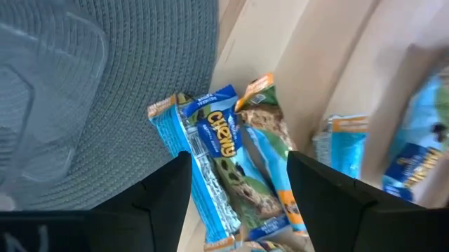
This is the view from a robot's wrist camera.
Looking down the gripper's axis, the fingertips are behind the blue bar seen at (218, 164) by 53 mm.
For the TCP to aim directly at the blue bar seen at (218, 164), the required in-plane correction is 14 mm left and 33 mm down.
